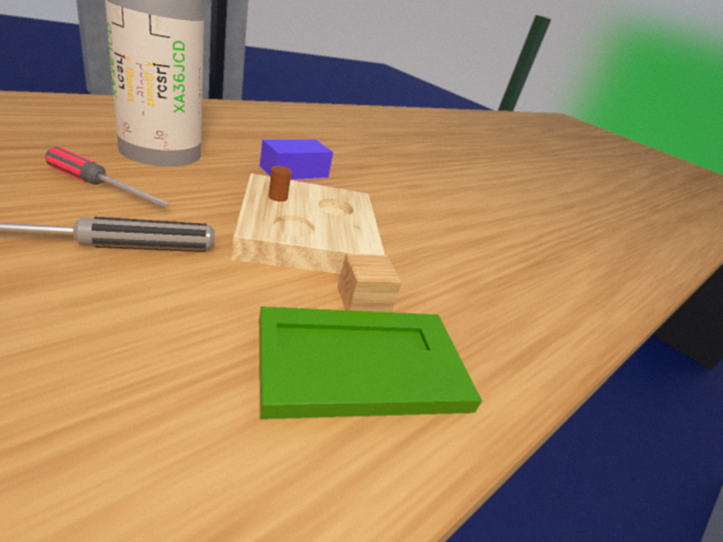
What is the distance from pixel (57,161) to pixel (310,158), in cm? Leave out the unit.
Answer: 19.9
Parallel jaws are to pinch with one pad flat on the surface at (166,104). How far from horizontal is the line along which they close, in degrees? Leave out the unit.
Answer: 0
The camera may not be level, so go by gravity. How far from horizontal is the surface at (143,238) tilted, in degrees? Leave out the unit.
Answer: 68
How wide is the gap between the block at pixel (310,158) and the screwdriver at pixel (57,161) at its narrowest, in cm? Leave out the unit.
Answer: 11.4
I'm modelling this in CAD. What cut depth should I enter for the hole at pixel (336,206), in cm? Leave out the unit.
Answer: 0.8
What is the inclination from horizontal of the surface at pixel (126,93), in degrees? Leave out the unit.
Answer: 90
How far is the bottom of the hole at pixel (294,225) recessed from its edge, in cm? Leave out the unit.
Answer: 0.4
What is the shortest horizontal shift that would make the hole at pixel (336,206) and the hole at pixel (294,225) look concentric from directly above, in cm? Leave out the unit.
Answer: 5.1
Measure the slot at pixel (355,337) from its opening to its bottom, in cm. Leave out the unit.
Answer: 0.3
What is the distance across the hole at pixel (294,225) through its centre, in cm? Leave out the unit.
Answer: 2.9
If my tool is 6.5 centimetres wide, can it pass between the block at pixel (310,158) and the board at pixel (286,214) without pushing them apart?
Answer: no
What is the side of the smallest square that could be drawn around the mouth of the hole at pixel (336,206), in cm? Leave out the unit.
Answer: 2.9
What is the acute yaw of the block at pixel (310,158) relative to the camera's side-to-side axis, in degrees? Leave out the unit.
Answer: 37
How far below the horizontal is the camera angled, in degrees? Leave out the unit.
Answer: 33
